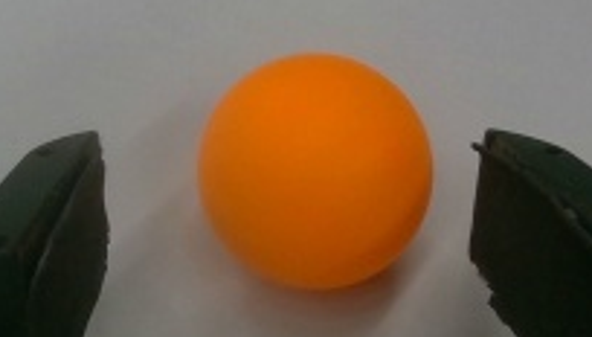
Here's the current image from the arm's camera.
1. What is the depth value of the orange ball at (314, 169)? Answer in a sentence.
The orange ball at (314, 169) sits about 0.094 m away.
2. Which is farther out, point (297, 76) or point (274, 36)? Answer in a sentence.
That's point (274, 36).
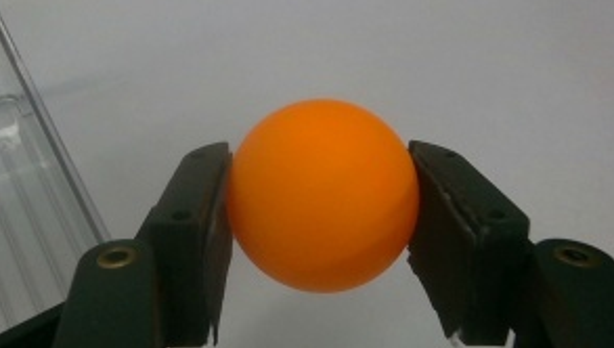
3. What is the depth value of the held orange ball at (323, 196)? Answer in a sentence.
The held orange ball at (323, 196) sits about 0.071 m away.
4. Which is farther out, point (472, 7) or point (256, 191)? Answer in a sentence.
That's point (472, 7).
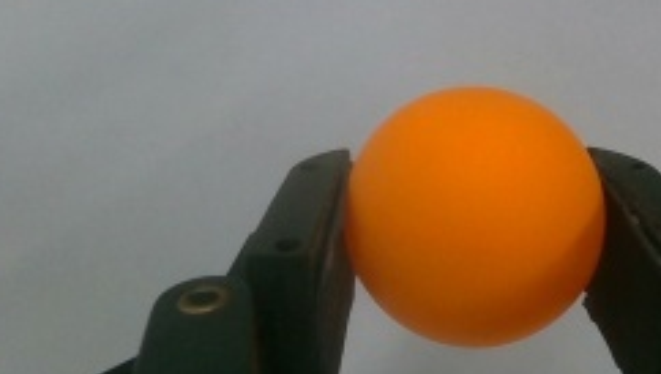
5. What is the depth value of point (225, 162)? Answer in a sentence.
Point (225, 162) sits about 0.206 m away.
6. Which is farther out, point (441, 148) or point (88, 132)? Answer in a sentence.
That's point (88, 132).
